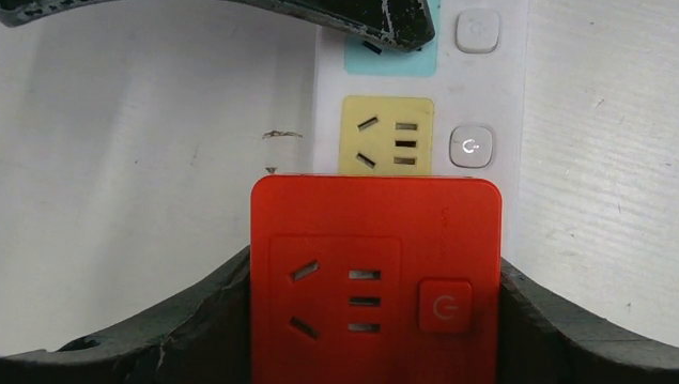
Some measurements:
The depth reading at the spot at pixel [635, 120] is 18.0 cm.
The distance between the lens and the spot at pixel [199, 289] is 10.6 cm.
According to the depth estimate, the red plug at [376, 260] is 10.8 cm from the camera.
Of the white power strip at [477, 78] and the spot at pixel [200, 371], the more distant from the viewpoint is the white power strip at [477, 78].
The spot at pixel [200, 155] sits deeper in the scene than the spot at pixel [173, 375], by 14.3 cm.
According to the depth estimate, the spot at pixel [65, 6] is 11.4 cm from the camera.
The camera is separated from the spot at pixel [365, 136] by 17.1 cm.
